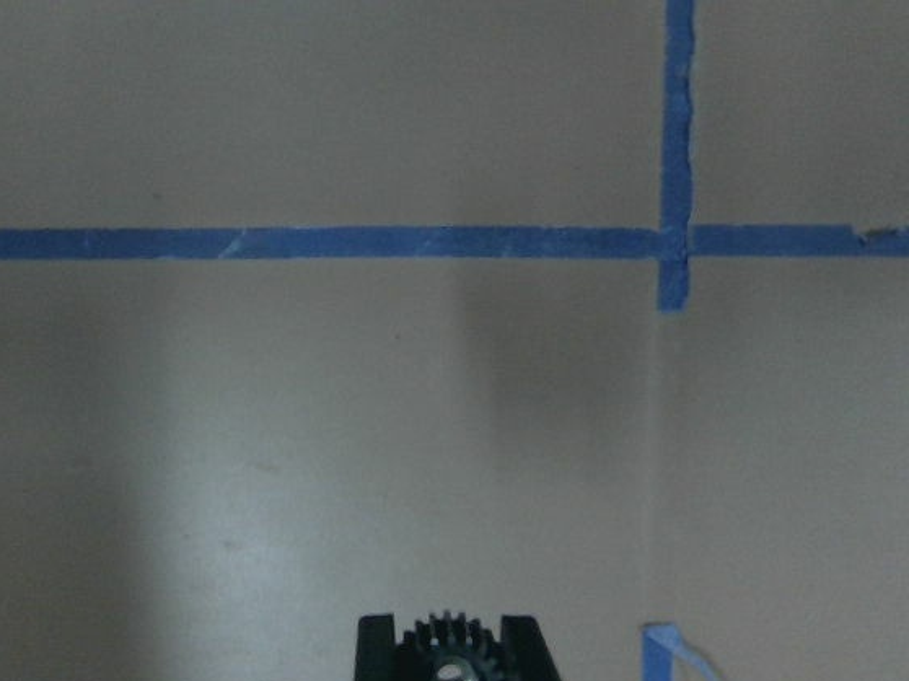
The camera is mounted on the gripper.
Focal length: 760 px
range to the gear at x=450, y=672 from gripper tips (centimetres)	0.6
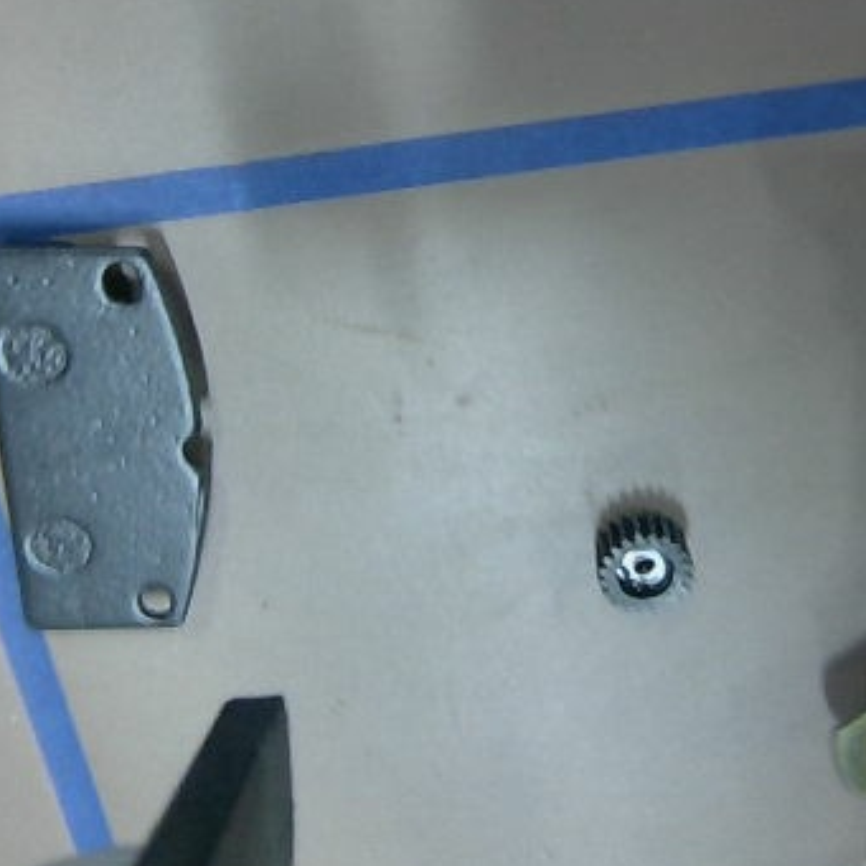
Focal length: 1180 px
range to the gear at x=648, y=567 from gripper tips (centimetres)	11.1
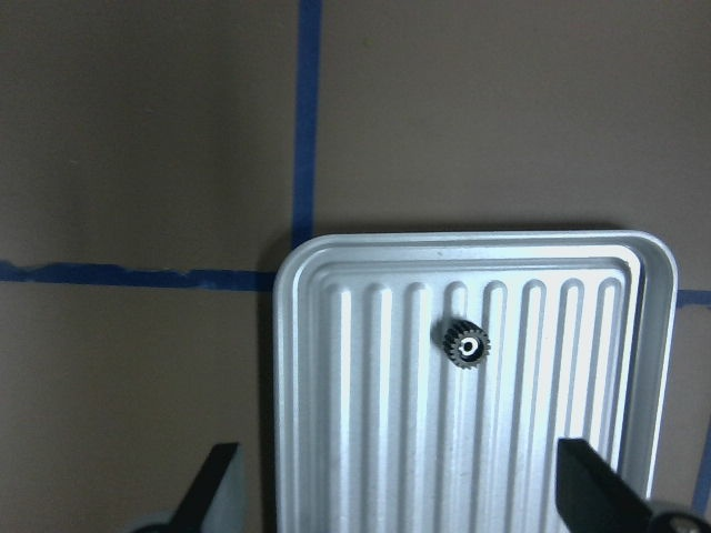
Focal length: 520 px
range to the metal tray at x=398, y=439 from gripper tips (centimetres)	12.1
